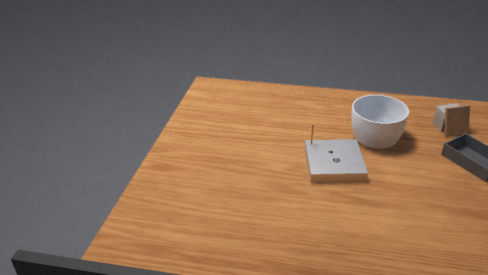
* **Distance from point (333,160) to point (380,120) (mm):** 235
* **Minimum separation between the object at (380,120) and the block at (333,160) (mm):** 12
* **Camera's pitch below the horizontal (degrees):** 34
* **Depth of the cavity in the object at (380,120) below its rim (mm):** 82
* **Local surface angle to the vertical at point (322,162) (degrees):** 90
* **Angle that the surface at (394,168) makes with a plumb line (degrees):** 90
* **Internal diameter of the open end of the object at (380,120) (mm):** 134
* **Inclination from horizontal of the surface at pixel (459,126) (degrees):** 71
